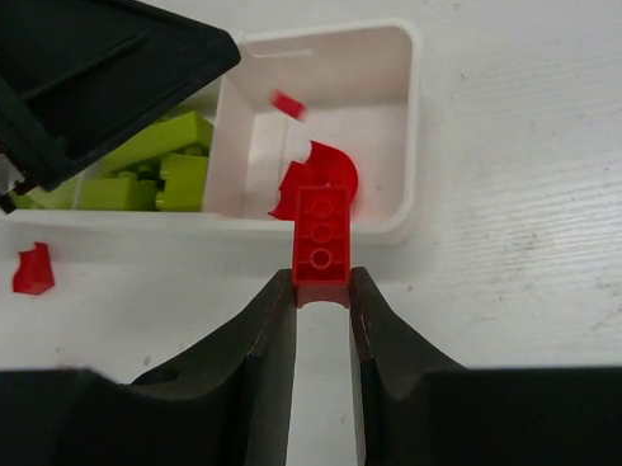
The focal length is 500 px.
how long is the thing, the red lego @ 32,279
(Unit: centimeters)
~2.9 centimeters
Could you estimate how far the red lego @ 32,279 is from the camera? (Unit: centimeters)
~31.7 centimeters
